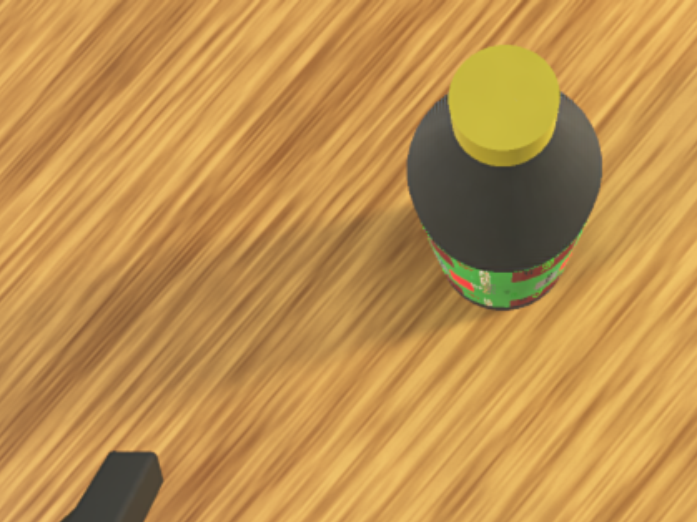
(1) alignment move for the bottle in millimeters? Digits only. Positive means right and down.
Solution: 20, -4
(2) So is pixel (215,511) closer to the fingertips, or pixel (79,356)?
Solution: pixel (215,511)
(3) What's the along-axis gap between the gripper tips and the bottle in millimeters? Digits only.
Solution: 115
